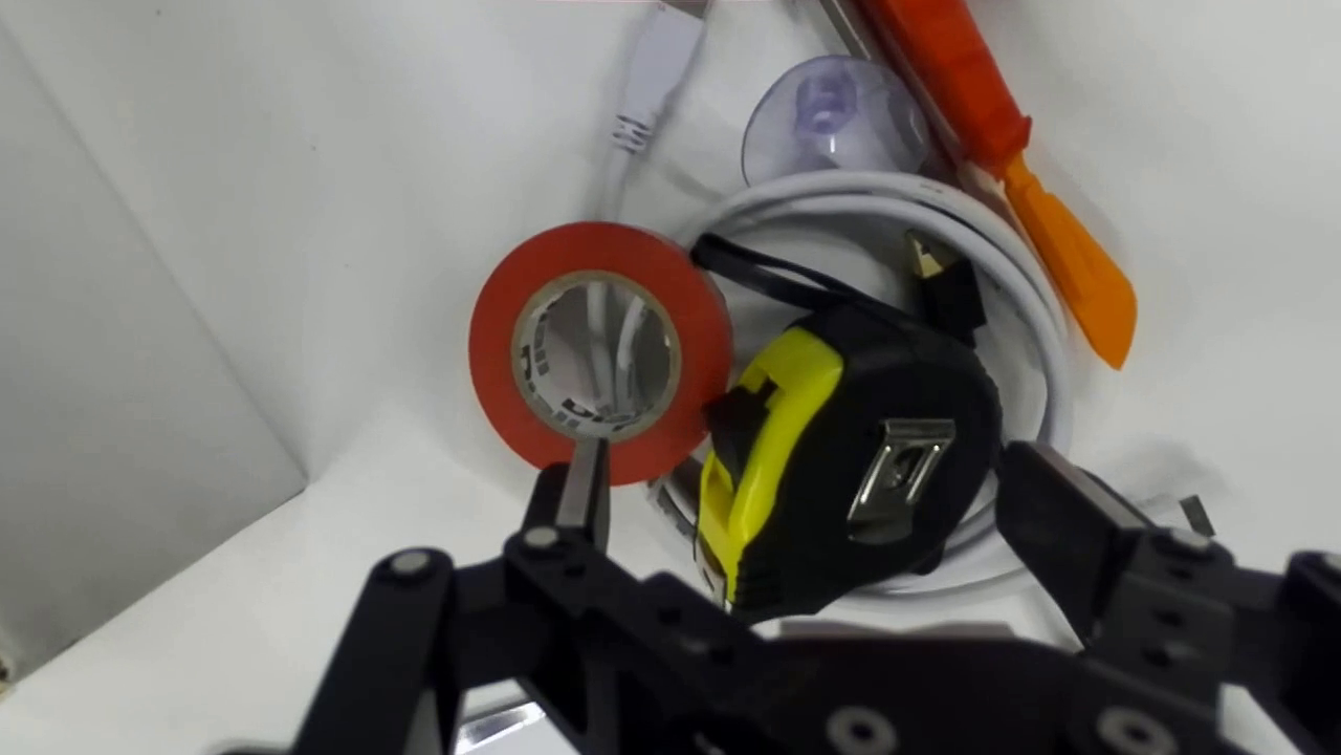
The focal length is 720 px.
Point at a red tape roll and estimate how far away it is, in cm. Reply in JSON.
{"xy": [584, 253], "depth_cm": 17.0}
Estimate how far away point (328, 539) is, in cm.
23.0
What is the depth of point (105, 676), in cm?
25.0
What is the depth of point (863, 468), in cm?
16.2
